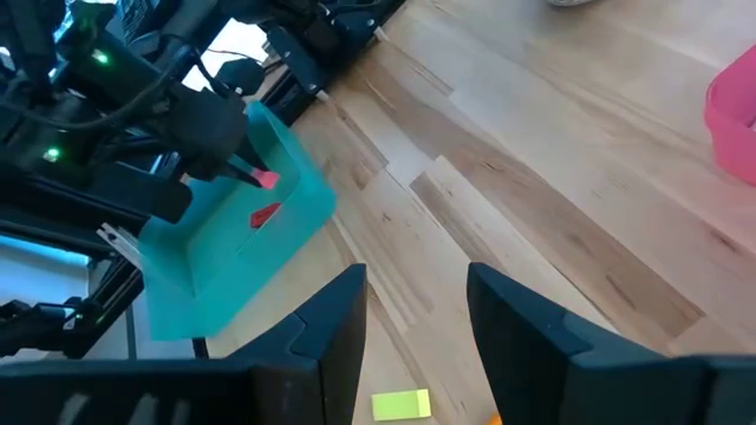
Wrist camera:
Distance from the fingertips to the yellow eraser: 0.23 m.
